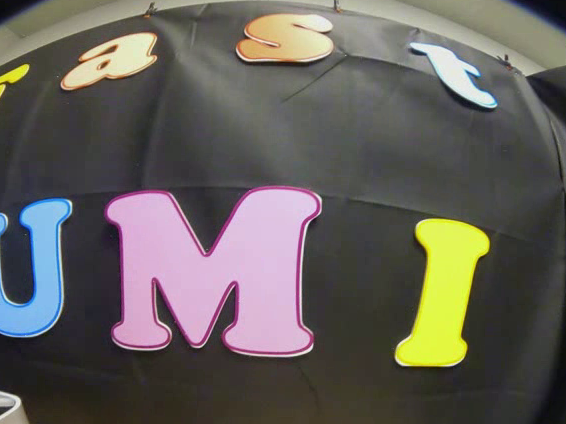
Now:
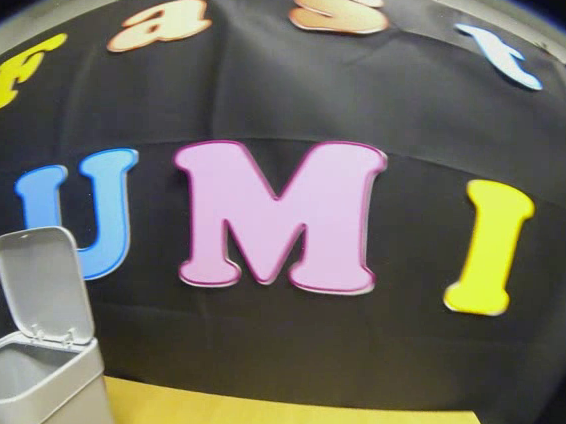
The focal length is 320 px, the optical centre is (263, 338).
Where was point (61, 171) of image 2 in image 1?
[3, 220]
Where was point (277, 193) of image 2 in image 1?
[207, 248]
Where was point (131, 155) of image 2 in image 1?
[66, 206]
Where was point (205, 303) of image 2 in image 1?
[139, 366]
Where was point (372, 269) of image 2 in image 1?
[310, 328]
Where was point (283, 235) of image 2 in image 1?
[214, 294]
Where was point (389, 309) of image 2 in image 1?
[333, 369]
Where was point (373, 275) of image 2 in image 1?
[312, 334]
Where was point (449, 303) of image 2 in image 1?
[400, 359]
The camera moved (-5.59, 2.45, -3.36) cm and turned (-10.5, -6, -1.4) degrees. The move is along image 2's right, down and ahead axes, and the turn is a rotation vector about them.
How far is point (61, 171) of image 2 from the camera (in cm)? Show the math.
Same point in image 1: (3, 220)
Lens distortion: too large to triangulate
Depth ~ 46.1 cm
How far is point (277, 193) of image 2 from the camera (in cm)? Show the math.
Same point in image 1: (207, 248)
Lens distortion: too large to triangulate
Depth ~ 46.1 cm
